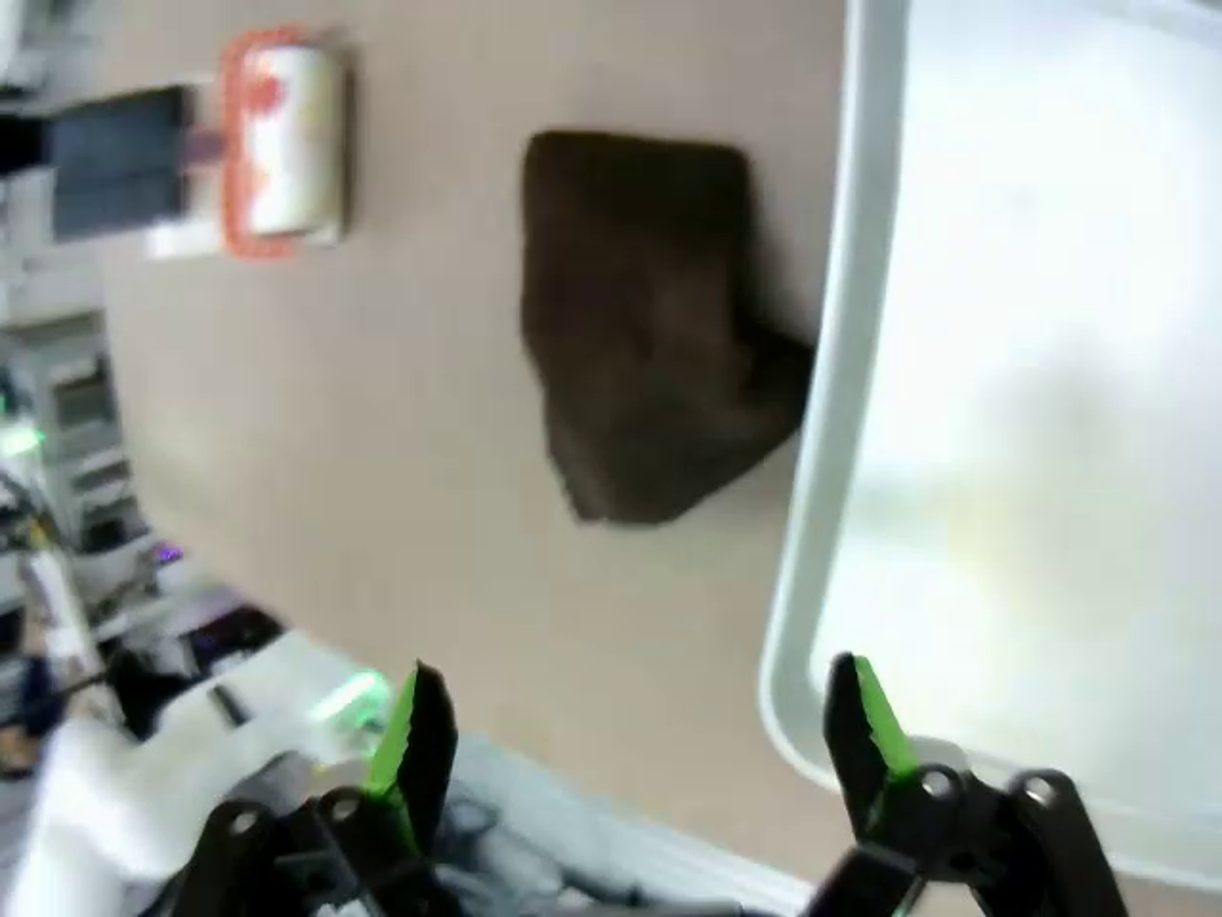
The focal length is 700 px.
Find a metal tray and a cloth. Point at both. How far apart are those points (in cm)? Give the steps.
Metal tray: at (1007, 511), depth ≈ 23.3 cm
Cloth: at (673, 390), depth ≈ 25.0 cm
Gap across the image ≈ 13.4 cm
Depth gap = 25.0 − 23.3 = 1.7 cm
Total distance = √(gap across the image² + depth gap²) = √(13.4² + 1.7²) = 13.5 cm
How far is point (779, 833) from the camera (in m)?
0.339
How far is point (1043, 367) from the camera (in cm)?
21.2
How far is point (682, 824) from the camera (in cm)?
37.5
